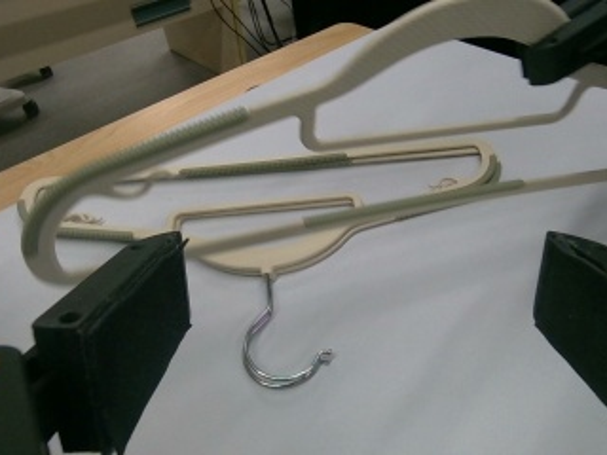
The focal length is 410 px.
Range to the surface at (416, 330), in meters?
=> 0.257 m
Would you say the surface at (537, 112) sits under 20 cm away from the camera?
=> Nope
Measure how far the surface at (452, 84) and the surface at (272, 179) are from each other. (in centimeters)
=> 25.4 cm
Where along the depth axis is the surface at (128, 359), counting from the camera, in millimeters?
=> 73 mm
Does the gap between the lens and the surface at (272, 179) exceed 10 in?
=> Yep
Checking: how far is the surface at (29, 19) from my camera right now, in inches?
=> 46.1 in
